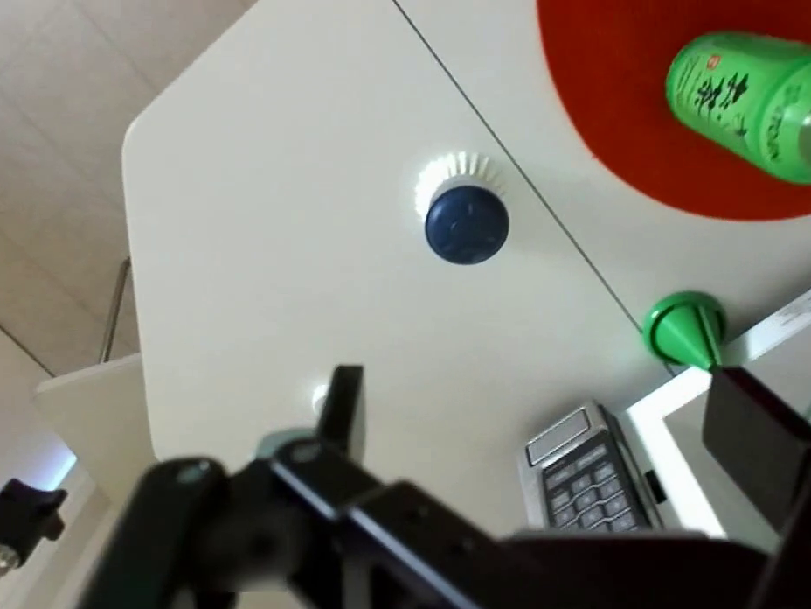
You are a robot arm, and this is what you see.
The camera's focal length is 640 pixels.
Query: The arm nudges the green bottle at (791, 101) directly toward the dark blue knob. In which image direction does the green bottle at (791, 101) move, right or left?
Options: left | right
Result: left
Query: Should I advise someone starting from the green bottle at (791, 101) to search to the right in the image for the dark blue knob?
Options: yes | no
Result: no
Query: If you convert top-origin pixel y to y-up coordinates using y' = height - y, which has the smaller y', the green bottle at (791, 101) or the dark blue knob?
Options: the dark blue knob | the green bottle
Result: the dark blue knob
